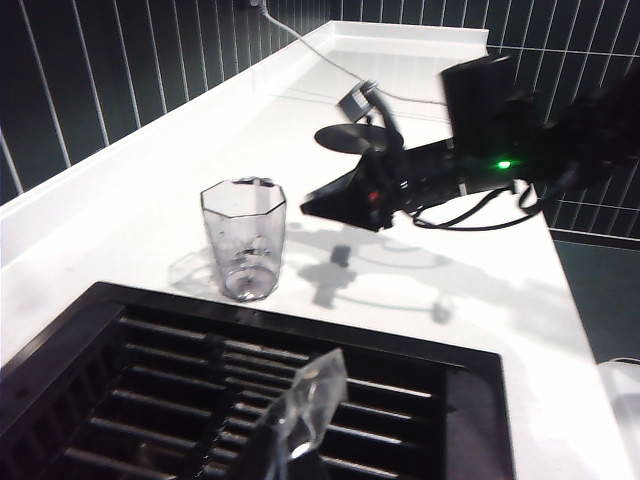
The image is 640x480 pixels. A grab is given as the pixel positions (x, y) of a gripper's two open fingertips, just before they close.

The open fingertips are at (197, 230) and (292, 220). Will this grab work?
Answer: Yes

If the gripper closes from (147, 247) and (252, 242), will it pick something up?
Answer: No

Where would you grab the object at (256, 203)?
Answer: [[197, 224], [292, 218]]

